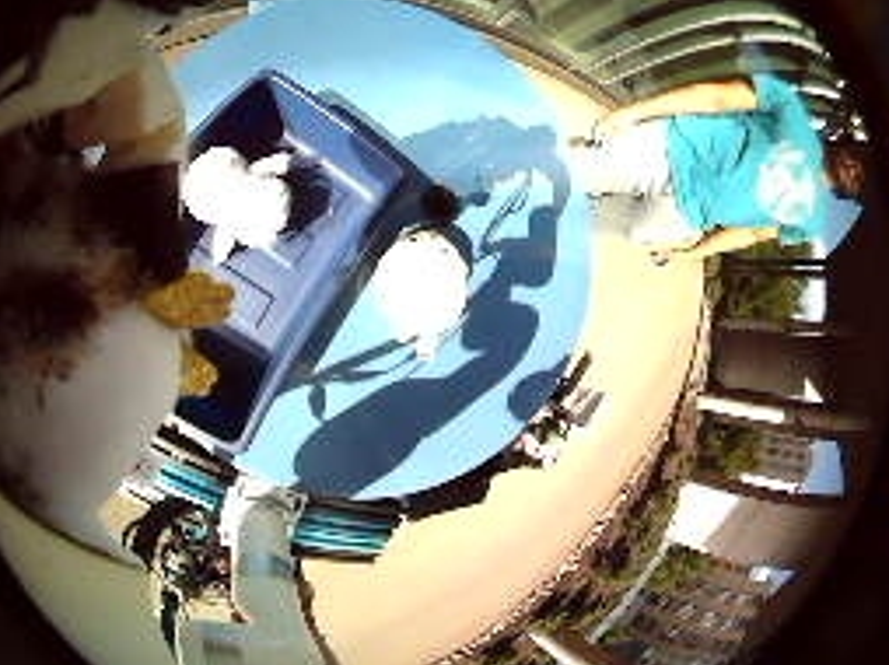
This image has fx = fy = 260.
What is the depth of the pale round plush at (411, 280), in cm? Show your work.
Physical span ~ 12.4 cm
Edges: (383, 256), (456, 317)
Apparent span = sqrt((456 - 383)**2 + (317 - 256)**2) = 95 px
Depth = focal length * physical span / apparent span = 260 * 12.4 / 95 = 33.9 cm
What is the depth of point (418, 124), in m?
0.422
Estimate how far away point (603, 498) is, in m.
2.875
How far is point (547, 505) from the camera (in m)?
2.096
